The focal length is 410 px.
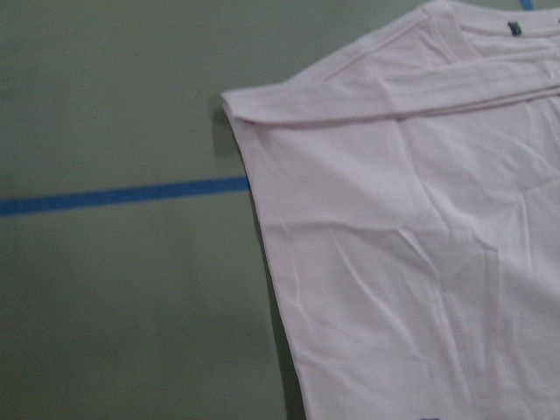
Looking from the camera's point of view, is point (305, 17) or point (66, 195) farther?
point (305, 17)

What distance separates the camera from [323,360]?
0.233 m

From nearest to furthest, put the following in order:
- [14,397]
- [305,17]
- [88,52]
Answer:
[14,397]
[88,52]
[305,17]

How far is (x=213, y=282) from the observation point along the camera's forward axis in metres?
0.240

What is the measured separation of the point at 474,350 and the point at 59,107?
299 millimetres

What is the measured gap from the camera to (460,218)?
0.267 meters

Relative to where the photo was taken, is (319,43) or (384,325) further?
(319,43)

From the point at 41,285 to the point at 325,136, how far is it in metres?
0.193

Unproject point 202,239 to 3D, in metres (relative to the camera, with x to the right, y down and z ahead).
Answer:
(-0.047, 0.016, 0.247)

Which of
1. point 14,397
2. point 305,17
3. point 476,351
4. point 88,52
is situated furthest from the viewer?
point 305,17

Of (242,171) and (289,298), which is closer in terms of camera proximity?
(289,298)

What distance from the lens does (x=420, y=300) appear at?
0.249 metres

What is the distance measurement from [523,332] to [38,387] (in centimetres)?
28.2

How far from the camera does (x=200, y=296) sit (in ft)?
0.778

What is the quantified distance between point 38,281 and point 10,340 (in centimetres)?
3.4

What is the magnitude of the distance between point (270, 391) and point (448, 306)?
119mm

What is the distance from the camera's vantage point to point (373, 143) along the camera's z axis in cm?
27.4

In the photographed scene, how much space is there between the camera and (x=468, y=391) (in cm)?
23.8

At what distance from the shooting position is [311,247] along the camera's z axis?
0.250 m

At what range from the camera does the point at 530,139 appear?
289 mm

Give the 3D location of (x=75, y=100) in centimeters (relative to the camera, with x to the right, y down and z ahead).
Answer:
(-13.2, -7.2, 26.2)

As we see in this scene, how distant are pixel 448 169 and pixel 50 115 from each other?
0.860ft

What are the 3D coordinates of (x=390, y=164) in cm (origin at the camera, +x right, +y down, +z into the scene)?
(7.3, -3.2, 27.1)
